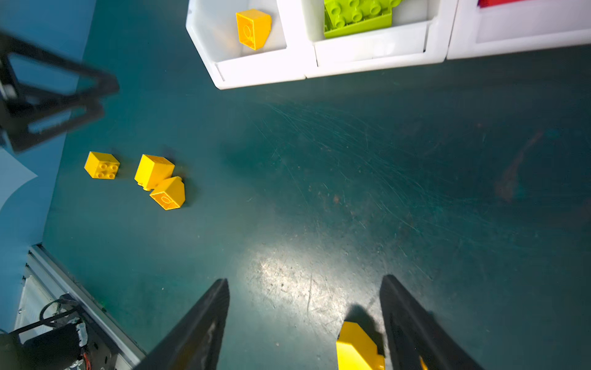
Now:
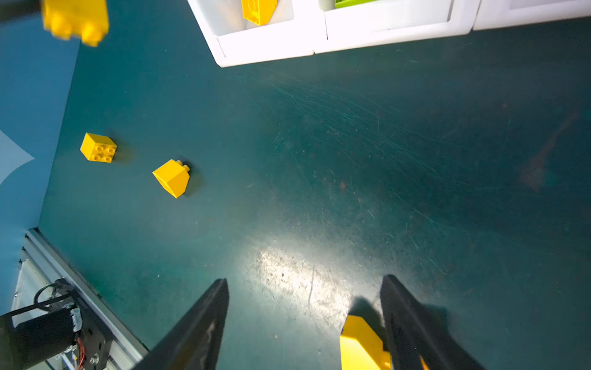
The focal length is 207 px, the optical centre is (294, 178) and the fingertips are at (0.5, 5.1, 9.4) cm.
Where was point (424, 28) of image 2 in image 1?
[404, 58]
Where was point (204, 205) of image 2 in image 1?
[205, 219]
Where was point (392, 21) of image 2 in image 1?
[375, 51]
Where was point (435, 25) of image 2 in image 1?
[413, 55]
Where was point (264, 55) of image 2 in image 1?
[259, 79]
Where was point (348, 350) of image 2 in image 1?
[344, 355]
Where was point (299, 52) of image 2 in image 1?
[292, 77]
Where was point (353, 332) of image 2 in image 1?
[348, 337]
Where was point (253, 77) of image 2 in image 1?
[250, 98]
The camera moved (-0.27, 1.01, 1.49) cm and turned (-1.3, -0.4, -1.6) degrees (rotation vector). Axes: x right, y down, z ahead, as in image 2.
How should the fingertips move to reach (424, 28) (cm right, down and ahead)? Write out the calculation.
Match in image 1: (404, 58)
Lens distortion: small
Corrected for the turn = (404, 58) rotated by (1.3, 0.4, 1.6) degrees = (411, 54)
Shift in y = 54 − 28 = 26 px
Pixels from centre = 54 − 178 = -124 px
Depth = (focal length × move down − pixels from centre × move ahead) ÷ shift = (207 × 1.01 − (-124) × 1.49) ÷ 26 = (209.07 − (-184.76)) ÷ 26 = 393.83 ÷ 26 = 15.1 cm
Right of the camera ≈ 9.5 cm
Down from the camera ≈ -10.1 cm
From the fingertips = (right, down, depth) − fingertips = (9.5, -10.1, 15.1) − (0.5, 5.1, 9.4) = (9.0, -15.2, 5.7) cm
Between the fingers? no
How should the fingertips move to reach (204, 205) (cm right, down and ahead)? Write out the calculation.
Match in image 1: (205, 219)
Lens distortion: small
Corrected for the turn = (205, 219) rotated by (1.3, 0.4, 1.6) degrees = (206, 212)
Shift in y = 212 − 205 = 7 px, too small to triangulate
Estimated depth ≈ 27.4 cm
Right of the camera ≈ -11.9 cm
Down from the camera ≈ 3.4 cm
From the fingertips = (right, down, depth) − fingertips = (-11.9, 3.4, 27.4) − (0.5, 5.1, 9.4) = (-12.4, -1.7, 18.0) cm
Between the fingers? no
